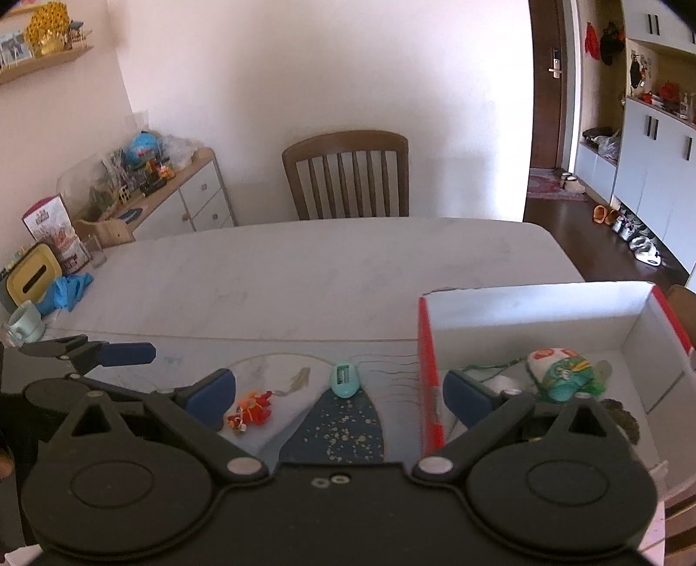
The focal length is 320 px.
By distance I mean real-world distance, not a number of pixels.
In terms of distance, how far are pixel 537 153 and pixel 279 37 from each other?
8.221 ft

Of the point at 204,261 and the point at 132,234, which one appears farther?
the point at 132,234

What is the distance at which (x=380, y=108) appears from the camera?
100.0cm

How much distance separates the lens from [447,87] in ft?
2.998

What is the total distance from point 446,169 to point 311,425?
111.7cm

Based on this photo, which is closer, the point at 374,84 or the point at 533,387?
the point at 533,387

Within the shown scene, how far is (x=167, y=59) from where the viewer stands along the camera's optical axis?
2.845 ft

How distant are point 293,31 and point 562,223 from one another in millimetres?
1988

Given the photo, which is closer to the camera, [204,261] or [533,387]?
[533,387]

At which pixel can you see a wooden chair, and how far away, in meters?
(348,174), 1.136 meters

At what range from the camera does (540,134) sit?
2.198 metres

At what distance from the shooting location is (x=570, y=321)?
0.271 meters

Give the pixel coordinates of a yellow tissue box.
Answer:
(33, 274)

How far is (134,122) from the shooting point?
1.036m

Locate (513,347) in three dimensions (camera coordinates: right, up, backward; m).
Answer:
(0.177, -0.051, -0.299)

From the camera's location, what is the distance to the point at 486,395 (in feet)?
0.304

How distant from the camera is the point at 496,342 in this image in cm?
29.7

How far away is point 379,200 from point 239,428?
3.412ft

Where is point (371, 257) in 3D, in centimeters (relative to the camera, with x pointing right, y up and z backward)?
(4.6, 6.3, -49.7)

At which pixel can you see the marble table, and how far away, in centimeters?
[305,270], 49.9 centimeters
